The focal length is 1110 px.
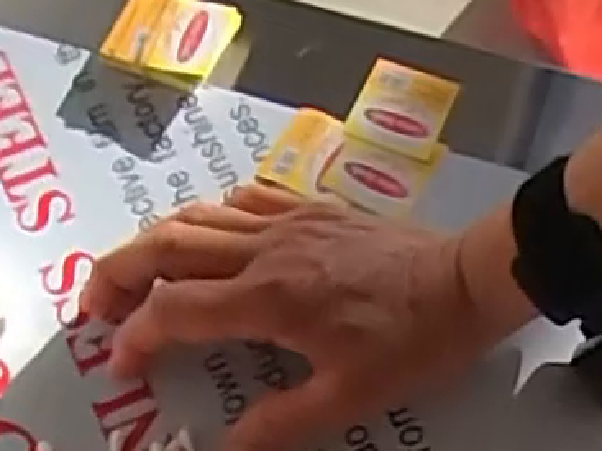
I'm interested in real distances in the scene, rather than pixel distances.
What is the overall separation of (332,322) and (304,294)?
0.014 m

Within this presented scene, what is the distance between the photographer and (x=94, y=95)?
1.652ft

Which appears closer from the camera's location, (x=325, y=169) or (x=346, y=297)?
(x=346, y=297)

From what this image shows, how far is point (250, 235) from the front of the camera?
1.385ft

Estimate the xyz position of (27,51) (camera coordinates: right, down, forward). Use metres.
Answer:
(-0.122, -0.078, 0.515)

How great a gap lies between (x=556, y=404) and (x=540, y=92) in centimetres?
16.1

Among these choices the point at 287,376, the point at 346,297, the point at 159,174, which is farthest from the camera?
the point at 159,174

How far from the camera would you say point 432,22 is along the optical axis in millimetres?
1103

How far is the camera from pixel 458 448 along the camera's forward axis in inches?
16.28

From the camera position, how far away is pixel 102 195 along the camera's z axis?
48.0cm

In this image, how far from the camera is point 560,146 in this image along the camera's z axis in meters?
0.526

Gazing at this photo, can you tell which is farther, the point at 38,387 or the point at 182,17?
the point at 182,17

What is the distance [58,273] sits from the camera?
46.2cm

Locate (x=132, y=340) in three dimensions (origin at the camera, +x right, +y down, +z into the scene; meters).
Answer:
(-0.062, 0.043, 0.419)

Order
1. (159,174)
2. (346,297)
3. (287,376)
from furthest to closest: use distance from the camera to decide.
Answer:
(159,174) > (287,376) > (346,297)

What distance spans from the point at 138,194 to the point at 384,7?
2.172ft

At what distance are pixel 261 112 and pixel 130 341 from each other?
125mm

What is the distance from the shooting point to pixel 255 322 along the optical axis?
15.71 inches

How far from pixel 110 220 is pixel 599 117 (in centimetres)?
22.4

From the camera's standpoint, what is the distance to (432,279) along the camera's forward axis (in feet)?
1.291

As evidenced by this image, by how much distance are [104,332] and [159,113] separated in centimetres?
10.5

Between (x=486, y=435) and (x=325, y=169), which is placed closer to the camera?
(x=486, y=435)

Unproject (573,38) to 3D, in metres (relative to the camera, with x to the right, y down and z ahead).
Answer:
(0.246, -0.169, 0.993)
